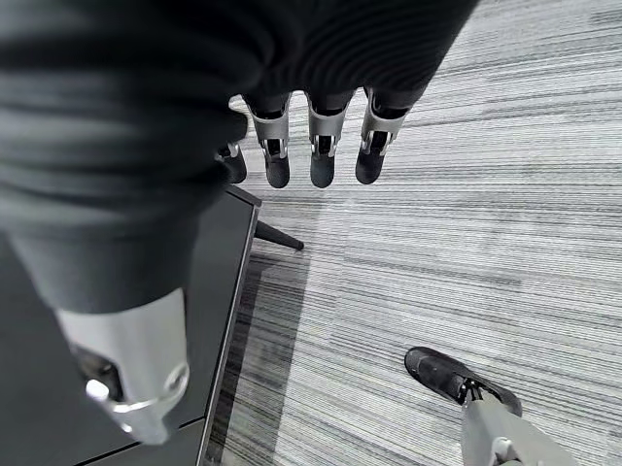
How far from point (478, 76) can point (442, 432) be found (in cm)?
70.9

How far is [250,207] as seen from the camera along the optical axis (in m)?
0.536

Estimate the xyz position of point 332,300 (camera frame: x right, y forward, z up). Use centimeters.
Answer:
(8.7, 70.0, -12.4)

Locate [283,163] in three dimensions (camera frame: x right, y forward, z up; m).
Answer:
(-0.007, 0.177, 0.048)

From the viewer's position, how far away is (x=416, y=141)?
0.682 m

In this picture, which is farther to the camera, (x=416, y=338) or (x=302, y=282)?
(x=302, y=282)

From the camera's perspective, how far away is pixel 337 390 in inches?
25.65

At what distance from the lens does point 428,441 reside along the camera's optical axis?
0.554 metres

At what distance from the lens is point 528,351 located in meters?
0.512

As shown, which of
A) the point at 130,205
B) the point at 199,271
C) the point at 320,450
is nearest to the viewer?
the point at 130,205

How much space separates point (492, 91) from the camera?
24.66 inches

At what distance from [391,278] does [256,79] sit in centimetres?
62.2

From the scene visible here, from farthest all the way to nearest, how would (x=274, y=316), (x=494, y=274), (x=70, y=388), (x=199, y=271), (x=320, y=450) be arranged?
1. (x=274, y=316)
2. (x=320, y=450)
3. (x=494, y=274)
4. (x=199, y=271)
5. (x=70, y=388)

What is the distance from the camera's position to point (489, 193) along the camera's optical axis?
590 mm

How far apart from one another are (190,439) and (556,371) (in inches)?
23.22

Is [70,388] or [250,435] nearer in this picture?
[70,388]

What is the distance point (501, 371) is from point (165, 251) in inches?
25.03

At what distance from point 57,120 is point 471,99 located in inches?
30.63

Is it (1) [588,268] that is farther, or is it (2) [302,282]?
(2) [302,282]

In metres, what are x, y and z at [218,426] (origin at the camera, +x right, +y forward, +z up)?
(-0.194, 0.780, -0.458)

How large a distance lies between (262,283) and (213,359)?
0.327 m

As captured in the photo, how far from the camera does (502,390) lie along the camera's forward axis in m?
0.509

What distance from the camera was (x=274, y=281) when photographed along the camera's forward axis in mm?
794
